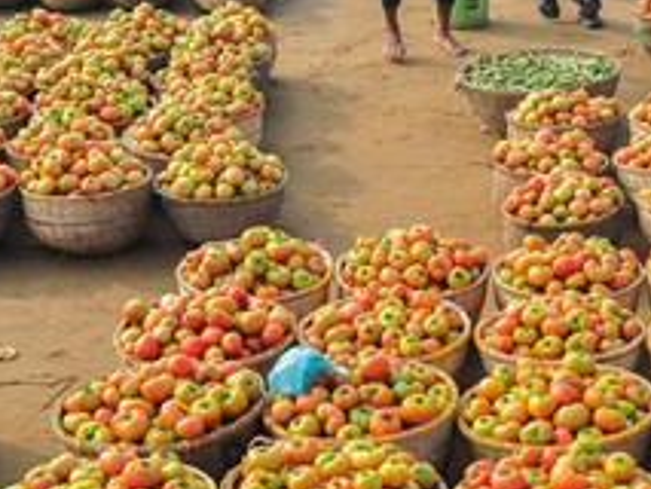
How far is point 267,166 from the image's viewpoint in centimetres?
712

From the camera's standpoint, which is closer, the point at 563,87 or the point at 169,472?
the point at 169,472

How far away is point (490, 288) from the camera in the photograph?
6.12 metres

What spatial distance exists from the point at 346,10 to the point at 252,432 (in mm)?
6797

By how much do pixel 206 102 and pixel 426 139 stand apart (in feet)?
4.80

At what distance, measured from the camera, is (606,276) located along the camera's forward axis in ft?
18.9

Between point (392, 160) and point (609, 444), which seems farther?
point (392, 160)

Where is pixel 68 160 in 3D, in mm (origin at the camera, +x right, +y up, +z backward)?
(-1234, 421, -7254)

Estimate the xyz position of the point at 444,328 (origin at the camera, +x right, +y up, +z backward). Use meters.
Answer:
(0.46, -0.32, -5.49)

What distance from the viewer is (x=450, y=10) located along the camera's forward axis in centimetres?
1004

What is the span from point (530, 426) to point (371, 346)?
92 centimetres

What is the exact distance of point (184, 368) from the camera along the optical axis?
5197mm

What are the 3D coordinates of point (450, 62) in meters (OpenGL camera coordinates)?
(0.89, 1.29, -10.02)

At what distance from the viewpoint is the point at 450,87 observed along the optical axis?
9482 millimetres

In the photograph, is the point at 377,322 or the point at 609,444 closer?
the point at 609,444

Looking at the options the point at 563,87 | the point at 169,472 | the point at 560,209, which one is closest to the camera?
the point at 169,472

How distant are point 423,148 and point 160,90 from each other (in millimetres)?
1604

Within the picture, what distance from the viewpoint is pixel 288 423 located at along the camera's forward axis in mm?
4960

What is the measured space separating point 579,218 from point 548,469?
2177 millimetres

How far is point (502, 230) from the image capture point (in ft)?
23.9

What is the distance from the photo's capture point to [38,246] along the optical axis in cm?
750

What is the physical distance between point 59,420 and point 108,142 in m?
2.69

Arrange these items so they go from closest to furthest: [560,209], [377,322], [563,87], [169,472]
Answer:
[169,472], [377,322], [560,209], [563,87]
